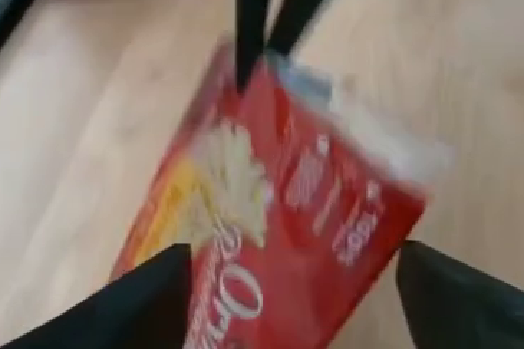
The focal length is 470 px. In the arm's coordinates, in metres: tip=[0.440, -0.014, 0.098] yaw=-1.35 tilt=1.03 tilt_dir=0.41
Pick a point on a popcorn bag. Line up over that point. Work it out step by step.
Popcorn bag: at (287, 193)
Where the gripper would land: (307, 288)
Offset right in the image ≈ 0.000 m
Offset up in the image ≈ 0.021 m
Image right, in the arm's axes = (cos(yaw), sin(yaw)) = (cos(-1.35), sin(-1.35)) = (0.219, -0.976)
Image up, in the arm's axes = (-sin(yaw), cos(yaw)) = (0.976, 0.219)
Move = offset right × image right + offset up × image up = 0.000 × (0.219, -0.976) + 0.021 × (0.976, 0.219) = (0.020, 0.005) m
Goal = tip + move = (0.440, -0.014) + (0.020, 0.005) = (0.460, -0.009) m
Distance to move = √(0.020² + 0.005²) = 0.021 m
Lined up already (within 0.02 m)? 0.021 ≥ 0.02, so no
